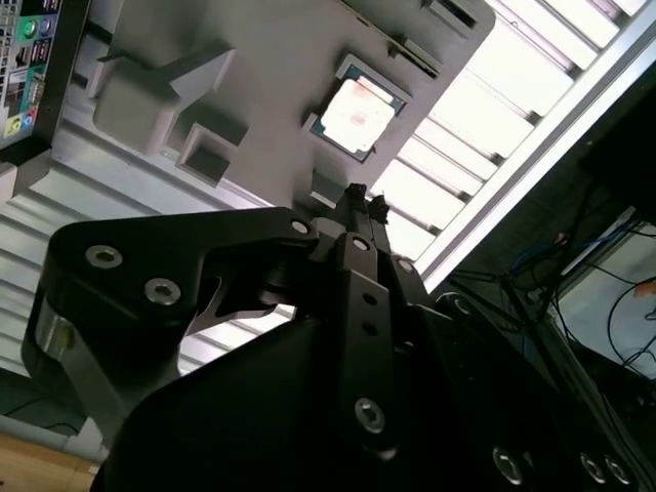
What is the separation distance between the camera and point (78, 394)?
0.074 meters

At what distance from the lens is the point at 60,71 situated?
0.929 ft

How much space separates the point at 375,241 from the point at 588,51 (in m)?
0.263

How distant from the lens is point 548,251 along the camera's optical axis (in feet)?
4.091

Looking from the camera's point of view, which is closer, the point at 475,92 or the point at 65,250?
the point at 65,250

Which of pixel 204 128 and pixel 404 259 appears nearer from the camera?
pixel 404 259

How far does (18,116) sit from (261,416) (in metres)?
0.319

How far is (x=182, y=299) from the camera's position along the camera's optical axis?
0.075m

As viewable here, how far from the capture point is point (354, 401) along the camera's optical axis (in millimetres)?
64

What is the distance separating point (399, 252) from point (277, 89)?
0.180 m

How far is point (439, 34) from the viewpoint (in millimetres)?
275

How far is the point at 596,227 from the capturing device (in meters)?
1.222

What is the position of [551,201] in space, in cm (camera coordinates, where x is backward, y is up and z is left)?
(-126.5, 13.4, -70.7)

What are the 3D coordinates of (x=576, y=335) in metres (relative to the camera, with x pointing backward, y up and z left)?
(-1.380, -0.314, -0.858)

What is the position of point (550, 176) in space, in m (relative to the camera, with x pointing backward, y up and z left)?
(-1.227, 0.205, -0.683)

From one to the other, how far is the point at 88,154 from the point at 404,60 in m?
0.261

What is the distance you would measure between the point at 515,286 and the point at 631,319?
394 mm

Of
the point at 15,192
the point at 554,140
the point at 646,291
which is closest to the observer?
the point at 15,192

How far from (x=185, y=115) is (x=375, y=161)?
0.152 m

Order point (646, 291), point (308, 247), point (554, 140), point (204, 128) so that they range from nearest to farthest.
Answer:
point (308, 247) → point (204, 128) → point (554, 140) → point (646, 291)

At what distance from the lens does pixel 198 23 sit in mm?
276

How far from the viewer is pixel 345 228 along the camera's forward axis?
14.3 cm
